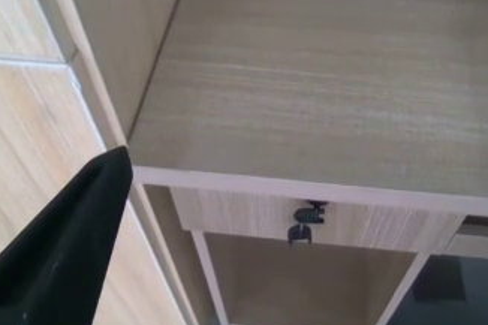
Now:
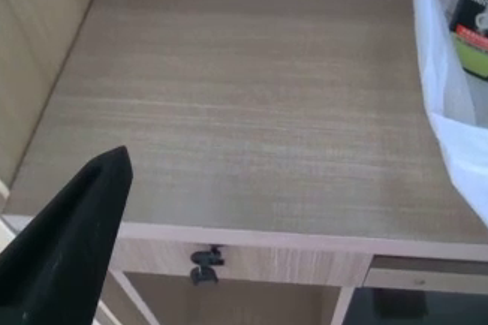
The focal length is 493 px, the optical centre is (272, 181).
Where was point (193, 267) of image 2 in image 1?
[293, 225]
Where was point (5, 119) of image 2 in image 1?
[129, 75]
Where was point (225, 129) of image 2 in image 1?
[327, 95]
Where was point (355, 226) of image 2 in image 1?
[458, 187]
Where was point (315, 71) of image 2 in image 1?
[407, 45]
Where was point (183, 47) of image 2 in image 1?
[279, 19]
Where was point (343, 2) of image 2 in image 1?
out of view
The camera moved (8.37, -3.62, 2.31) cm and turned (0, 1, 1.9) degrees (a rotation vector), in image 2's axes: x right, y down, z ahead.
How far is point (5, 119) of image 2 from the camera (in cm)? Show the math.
Same point in image 1: (129, 75)
Lens distortion: small
Without the rotation = (129, 75) rotated by (0, -1, -1.9) degrees = (116, 79)
Parallax in x = 116 − 5 = 111 px
Pixels from centre = 116 − 272 = -156 px
Depth = (focal length × move right − pixels from centre × move ahead) ÷ parallax = (493 × 8.37 − (-156) × 2.31) ÷ 111 = (4126.41 − (-360.36)) ÷ 111 = 4486.77 ÷ 111 = 40.4 cm
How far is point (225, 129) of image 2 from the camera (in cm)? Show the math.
Same point in image 1: (327, 95)
Lens distortion: small
Without the rotation = (327, 95) rotated by (0, -1, -1.9) degrees = (315, 94)
Parallax in x = 315 − 225 = 90 px
Pixels from centre = 315 − 272 = 43 px
Depth = (focal length × move right − pixels from centre × move ahead) ÷ parallax = (493 × 8.37 − 43 × 2.31) ÷ 90 = (4126.41 − 99.33) ÷ 90 = 4027.08 ÷ 90 = 44.7 cm
